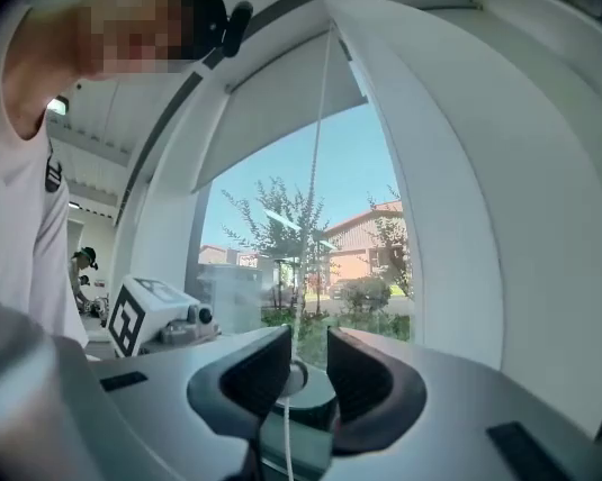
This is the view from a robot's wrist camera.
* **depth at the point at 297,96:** 46.8 centimetres
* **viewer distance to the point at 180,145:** 64.3 centimetres
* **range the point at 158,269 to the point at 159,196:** 28.7 centimetres
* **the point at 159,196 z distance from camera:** 56.4 centimetres
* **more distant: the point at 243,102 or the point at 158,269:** the point at 243,102
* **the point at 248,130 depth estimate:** 56.3 centimetres
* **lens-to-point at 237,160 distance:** 53.7 centimetres
